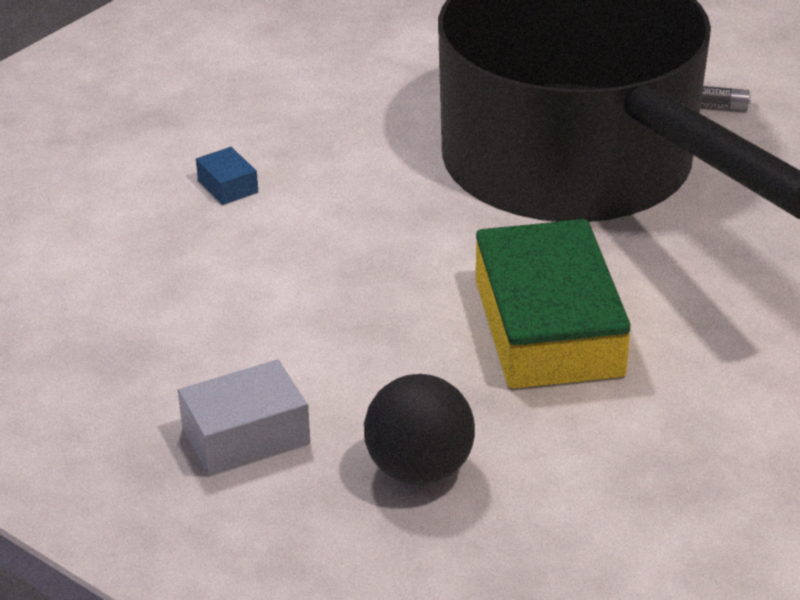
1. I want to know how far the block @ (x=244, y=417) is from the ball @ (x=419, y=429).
9.7 centimeters.
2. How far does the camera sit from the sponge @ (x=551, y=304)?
93.6 centimeters.
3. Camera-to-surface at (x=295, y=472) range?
88.7 centimeters.
